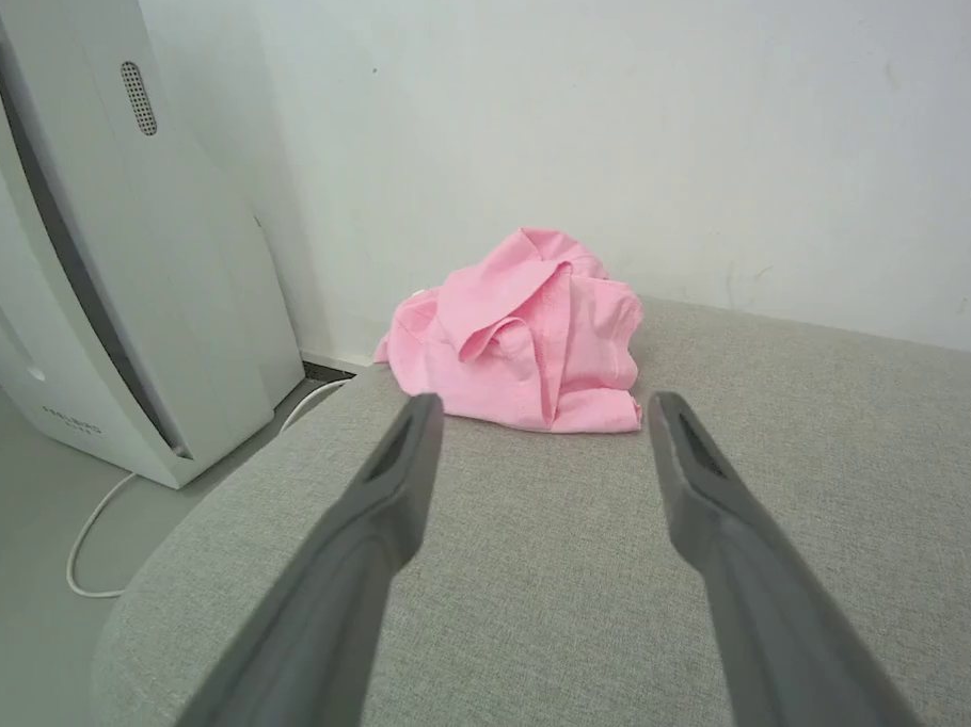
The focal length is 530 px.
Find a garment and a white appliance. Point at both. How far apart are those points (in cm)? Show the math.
Garment: at (514, 335), depth ≈ 34.2 cm
White appliance: at (99, 283), depth ≈ 64.5 cm
Gap across the image ≈ 55.0 cm
Depth gap = 64.5 − 34.2 = 30.3 cm
Straight-line distance = √(gap across the image² + depth gap²) = √(55.0² + 30.3²) = 62.8 cm
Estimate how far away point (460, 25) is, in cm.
66.6
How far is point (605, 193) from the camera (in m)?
0.699
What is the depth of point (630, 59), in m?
0.615
